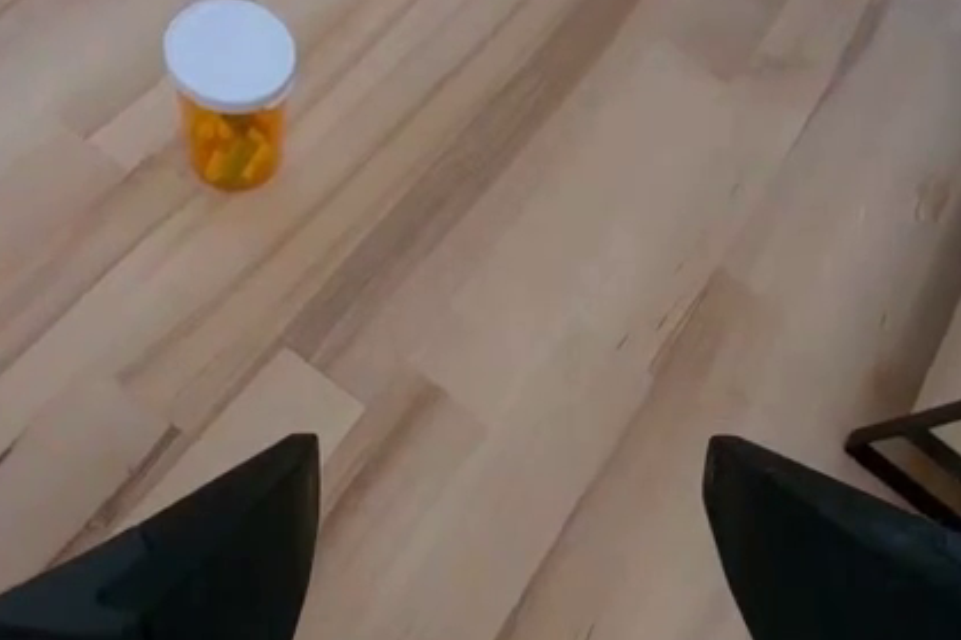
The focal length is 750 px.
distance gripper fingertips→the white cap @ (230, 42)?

0.22 m

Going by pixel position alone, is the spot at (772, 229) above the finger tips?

yes

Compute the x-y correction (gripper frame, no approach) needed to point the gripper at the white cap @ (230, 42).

0.09 m to the left / 0.07 m up

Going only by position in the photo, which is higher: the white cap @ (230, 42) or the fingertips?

the white cap @ (230, 42)

